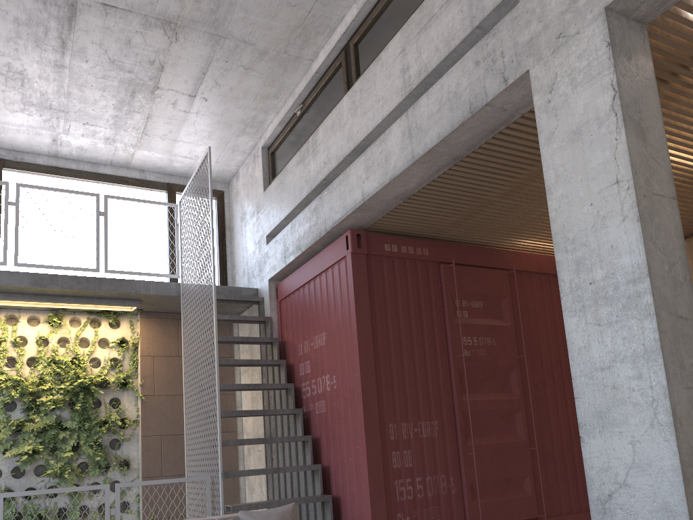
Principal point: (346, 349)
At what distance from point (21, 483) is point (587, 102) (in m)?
6.79

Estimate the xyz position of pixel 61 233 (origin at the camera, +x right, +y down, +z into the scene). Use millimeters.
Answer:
(-3596, -1468, 7499)

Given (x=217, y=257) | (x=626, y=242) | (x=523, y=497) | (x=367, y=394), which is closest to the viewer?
(x=626, y=242)

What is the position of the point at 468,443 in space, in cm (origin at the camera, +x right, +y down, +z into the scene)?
(119, 92, 579)

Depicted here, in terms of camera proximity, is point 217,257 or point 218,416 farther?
point 217,257

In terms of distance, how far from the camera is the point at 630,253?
286 cm

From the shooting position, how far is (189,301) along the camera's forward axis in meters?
6.56

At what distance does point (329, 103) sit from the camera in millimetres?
6021

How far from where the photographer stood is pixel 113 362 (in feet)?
24.5

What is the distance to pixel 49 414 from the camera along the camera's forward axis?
22.9 feet

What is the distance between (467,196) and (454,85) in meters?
1.28

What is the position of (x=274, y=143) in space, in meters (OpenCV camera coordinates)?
(-0.88, -2.52, 7.29)

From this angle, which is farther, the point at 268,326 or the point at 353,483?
the point at 268,326

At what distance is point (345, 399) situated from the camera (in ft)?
18.6

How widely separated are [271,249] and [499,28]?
13.0ft

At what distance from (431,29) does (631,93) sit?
74.2 inches

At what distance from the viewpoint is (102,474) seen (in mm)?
7181

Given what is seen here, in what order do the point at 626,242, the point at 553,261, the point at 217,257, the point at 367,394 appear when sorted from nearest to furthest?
the point at 626,242, the point at 367,394, the point at 553,261, the point at 217,257

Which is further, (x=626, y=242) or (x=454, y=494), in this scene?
(x=454, y=494)

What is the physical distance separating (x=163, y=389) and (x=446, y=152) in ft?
15.8

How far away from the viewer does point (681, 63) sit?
139 inches

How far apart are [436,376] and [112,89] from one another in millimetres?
4592

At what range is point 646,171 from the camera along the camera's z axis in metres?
2.93
